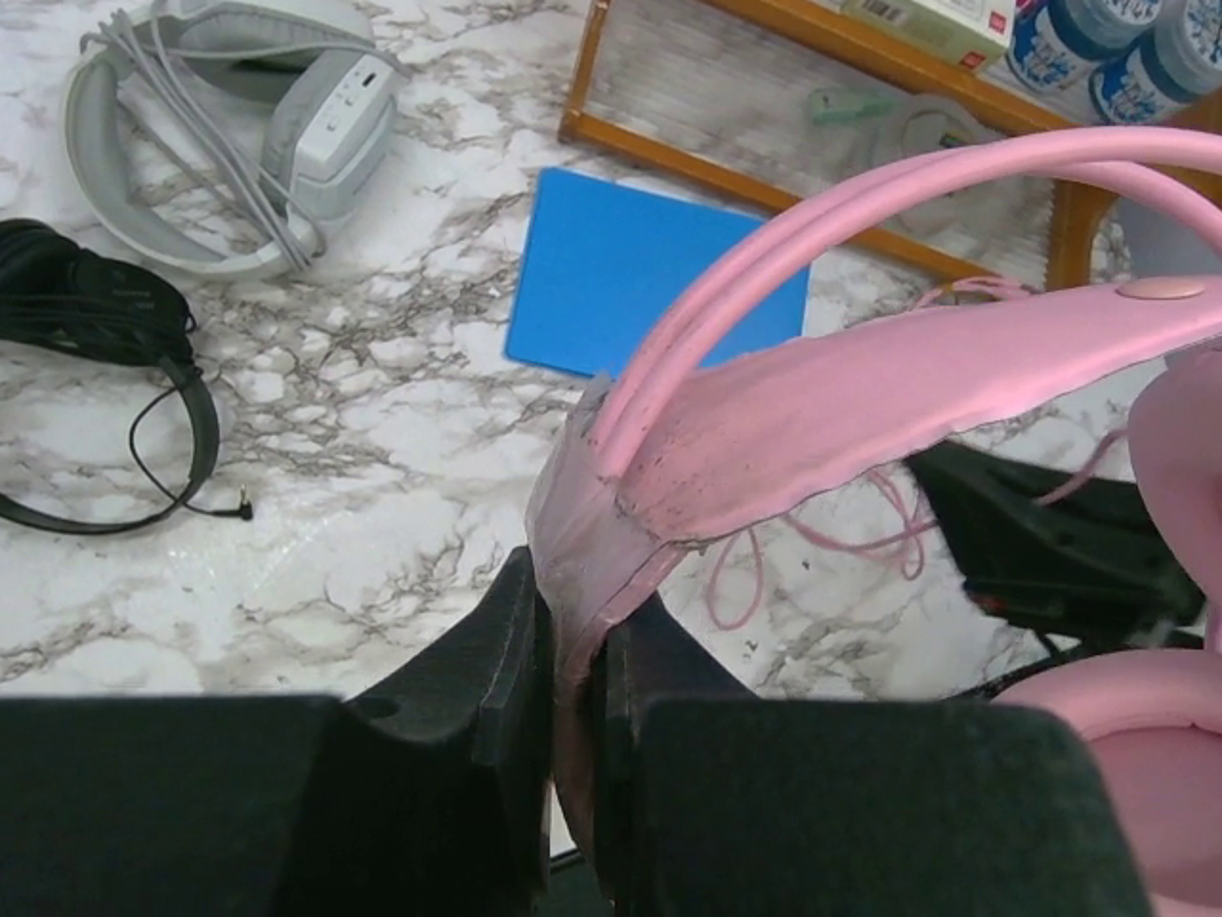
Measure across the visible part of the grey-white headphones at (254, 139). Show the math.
True size ~ 19.1 cm
Edges: (65, 139), (388, 139)
Size in pixels = 388 - 65 = 323 px
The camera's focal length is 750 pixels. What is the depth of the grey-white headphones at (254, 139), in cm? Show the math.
Distance from the camera = focal length * true size / size in pixels = 750 * 19.1 / 323 = 44.3 cm
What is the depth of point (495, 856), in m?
0.063
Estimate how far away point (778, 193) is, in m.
0.615
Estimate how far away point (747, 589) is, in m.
0.581
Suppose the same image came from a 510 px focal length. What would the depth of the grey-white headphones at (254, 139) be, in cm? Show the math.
Distance from the camera = focal length * true size / size in pixels = 510 * 19.1 / 323 = 30.2 cm
